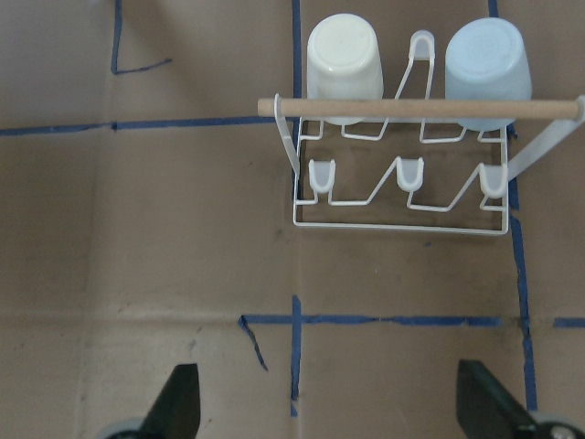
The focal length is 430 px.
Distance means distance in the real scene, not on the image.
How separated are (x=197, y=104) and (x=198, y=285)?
220mm

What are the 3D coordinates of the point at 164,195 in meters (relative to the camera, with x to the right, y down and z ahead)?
(-0.156, -0.029, 0.511)

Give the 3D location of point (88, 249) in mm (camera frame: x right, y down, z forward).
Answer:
(-250, 36, 514)

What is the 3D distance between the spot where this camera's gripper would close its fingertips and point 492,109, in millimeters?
262

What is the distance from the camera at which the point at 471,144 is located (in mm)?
470

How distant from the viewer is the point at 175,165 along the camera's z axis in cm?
51.5

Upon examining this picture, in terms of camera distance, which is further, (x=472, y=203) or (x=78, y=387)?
(x=78, y=387)

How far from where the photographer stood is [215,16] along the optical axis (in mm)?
535

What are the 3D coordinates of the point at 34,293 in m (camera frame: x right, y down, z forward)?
(-0.317, 0.090, 0.516)

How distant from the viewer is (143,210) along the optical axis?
512 mm

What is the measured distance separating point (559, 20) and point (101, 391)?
673 mm

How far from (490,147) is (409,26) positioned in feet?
0.560

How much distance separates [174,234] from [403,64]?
13.15 inches

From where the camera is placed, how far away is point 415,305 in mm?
456

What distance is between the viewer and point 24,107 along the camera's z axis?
55.3 centimetres

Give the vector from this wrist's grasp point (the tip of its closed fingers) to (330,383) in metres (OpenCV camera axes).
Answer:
(0.027, 0.119, 0.297)

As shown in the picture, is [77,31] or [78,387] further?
[77,31]

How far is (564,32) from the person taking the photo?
18.70 inches

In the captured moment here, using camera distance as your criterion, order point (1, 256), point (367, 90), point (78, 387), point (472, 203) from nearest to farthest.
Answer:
point (367, 90) < point (472, 203) < point (78, 387) < point (1, 256)

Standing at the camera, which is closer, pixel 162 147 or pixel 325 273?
pixel 325 273

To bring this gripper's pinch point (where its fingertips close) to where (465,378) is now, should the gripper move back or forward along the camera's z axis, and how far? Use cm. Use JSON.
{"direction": "back", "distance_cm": 2.1}

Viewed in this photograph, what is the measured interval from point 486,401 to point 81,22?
63.4 centimetres

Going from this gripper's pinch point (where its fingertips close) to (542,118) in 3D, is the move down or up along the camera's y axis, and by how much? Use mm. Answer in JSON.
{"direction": "up", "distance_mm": 136}

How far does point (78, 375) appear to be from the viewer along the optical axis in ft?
1.624

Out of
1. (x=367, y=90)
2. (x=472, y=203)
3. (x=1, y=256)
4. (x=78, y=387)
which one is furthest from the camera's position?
(x=1, y=256)

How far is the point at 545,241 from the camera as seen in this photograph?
0.447m

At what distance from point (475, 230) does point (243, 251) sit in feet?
0.841
